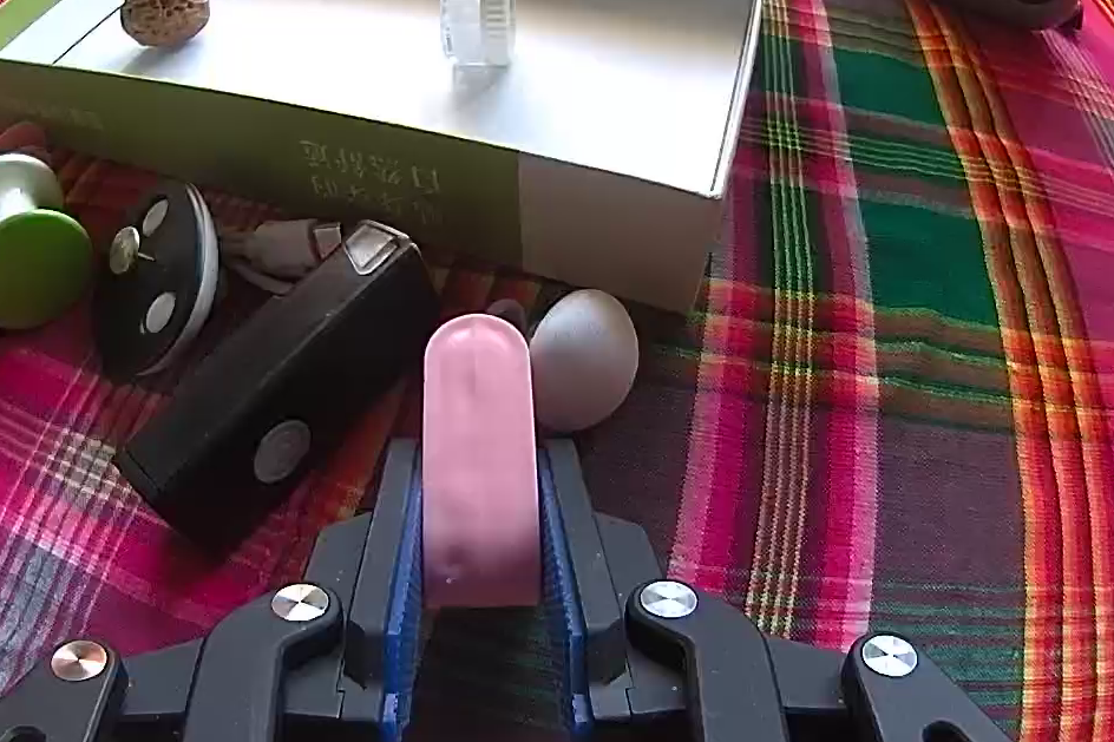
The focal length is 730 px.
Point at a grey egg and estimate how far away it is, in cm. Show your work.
Location: (585, 356)
Edges: (578, 290), (592, 426)
Size in pixels = sqrt((592 - 578)^2 + (426 - 290)^2) = 137 px
Real size: about 2.4 cm
Distance from the camera = focal length * real size / size in pixels = 730 * 2.4 / 137 = 12.8 cm
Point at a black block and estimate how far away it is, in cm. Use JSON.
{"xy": [290, 398], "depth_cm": 11.8}
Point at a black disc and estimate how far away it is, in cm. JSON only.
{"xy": [155, 291], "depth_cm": 14.2}
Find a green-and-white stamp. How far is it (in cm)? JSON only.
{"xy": [19, 244], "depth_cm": 14.2}
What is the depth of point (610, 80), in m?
0.200
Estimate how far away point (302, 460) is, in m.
0.126
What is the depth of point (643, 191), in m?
0.129
